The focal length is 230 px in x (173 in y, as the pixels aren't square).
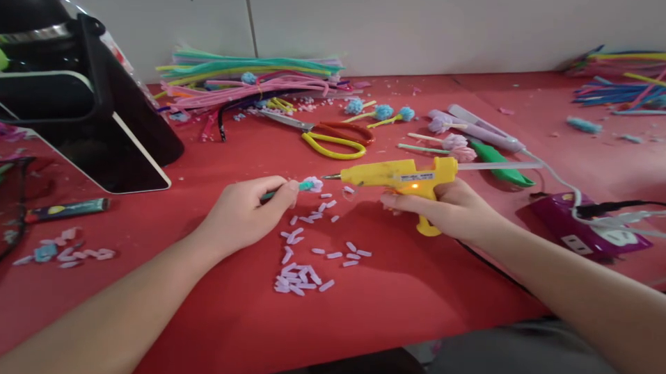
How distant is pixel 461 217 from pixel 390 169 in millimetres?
82

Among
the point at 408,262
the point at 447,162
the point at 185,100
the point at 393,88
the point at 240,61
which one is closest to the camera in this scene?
the point at 447,162

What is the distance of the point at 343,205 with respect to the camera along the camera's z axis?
0.29 metres

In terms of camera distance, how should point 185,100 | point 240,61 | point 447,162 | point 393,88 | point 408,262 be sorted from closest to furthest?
point 447,162 < point 408,262 < point 185,100 < point 240,61 < point 393,88

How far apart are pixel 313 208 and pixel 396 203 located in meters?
0.10

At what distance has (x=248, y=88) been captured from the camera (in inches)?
14.98

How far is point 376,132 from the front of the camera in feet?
1.35

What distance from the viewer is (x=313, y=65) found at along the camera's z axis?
44.3 cm

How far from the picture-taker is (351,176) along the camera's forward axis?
0.24 metres

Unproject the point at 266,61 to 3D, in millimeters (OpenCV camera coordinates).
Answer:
(-117, -286, 411)

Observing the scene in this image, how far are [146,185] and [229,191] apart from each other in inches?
5.97

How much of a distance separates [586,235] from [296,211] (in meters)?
0.33

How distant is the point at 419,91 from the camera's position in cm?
52.2

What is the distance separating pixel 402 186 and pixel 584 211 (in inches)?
9.21

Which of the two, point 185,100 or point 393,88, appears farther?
point 393,88

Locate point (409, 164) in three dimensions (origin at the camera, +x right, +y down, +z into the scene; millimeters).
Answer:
(69, -26, 220)

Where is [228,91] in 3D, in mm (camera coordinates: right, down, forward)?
(-169, -201, 369)

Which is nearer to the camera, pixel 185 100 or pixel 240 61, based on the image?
pixel 185 100

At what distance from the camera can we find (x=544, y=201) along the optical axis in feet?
1.09

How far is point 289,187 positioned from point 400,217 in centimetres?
14.6

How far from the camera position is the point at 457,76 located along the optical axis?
58.9cm

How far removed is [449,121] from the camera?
409 mm
